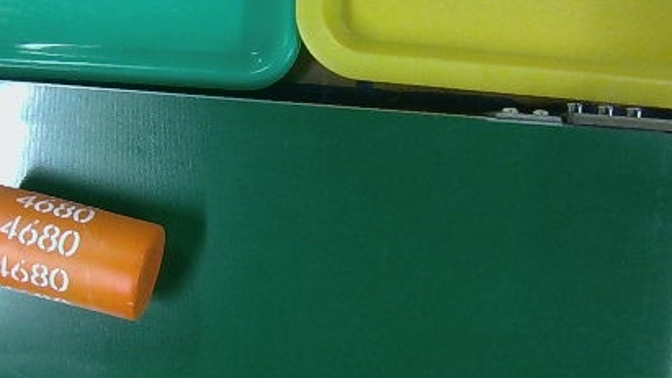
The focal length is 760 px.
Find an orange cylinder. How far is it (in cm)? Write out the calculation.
Position in the image: (38, 244)
Opposite edges: (49, 298), (74, 203)
Size in the image = √((74 - 49)² + (298 - 203)²) = 98 px
Actual size ≈ 4.6 cm
Depth = focal length · actual size / size in the image = 760 · 4.6 / 98 = 35.7 cm
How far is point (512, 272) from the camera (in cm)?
37.3
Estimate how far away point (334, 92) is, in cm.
43.4
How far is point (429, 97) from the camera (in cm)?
42.9
